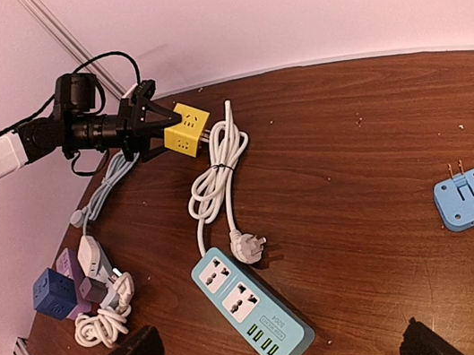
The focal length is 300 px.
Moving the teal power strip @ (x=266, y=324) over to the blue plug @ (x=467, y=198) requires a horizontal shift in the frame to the right.
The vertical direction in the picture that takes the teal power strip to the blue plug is up.
